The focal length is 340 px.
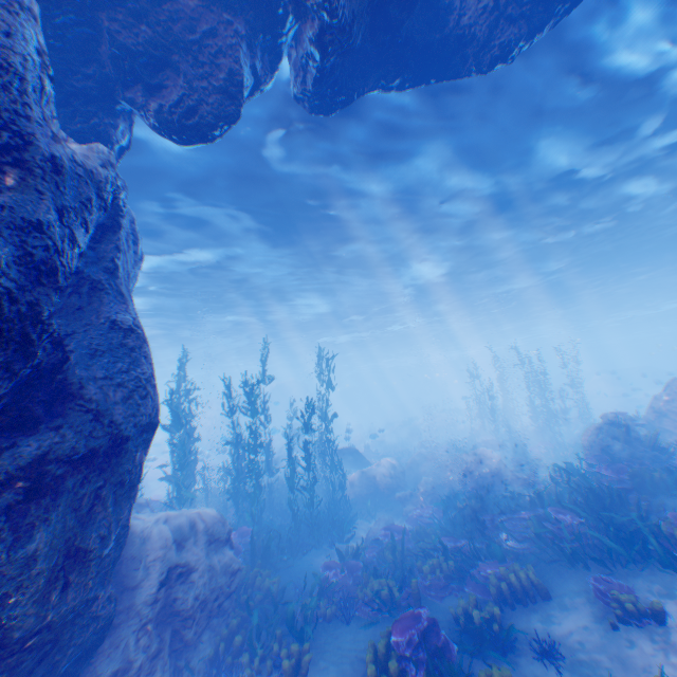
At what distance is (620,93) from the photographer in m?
9.48

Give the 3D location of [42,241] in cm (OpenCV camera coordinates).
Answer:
(-321, -105, 368)

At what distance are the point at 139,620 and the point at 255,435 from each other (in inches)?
302

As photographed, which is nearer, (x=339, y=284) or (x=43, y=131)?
(x=43, y=131)

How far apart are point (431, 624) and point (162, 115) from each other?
1044cm

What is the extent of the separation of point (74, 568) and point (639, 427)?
19.6 m

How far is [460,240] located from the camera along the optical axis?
17500 millimetres

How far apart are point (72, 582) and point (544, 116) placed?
14690mm

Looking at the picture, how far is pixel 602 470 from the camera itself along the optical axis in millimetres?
9922

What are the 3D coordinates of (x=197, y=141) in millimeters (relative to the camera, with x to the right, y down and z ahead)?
(-2532, -3538, 6070)

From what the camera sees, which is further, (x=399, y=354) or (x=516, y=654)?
(x=399, y=354)

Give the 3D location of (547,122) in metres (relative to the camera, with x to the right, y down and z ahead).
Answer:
(6.32, -6.55, 10.24)

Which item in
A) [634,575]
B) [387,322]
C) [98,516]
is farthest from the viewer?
[387,322]

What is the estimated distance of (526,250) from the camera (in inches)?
770

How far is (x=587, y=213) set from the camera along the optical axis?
16.0 metres

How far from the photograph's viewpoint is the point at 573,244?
19500 mm

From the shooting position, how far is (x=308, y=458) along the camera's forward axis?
13.0m

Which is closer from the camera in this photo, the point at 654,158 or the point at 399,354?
the point at 654,158

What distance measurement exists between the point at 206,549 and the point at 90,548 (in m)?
3.25

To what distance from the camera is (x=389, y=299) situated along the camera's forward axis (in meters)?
26.3

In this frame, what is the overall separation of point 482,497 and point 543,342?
5578 centimetres

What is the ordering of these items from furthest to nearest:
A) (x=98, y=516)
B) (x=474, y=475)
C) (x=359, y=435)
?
(x=359, y=435) → (x=474, y=475) → (x=98, y=516)

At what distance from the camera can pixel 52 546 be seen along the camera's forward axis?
3.87 meters
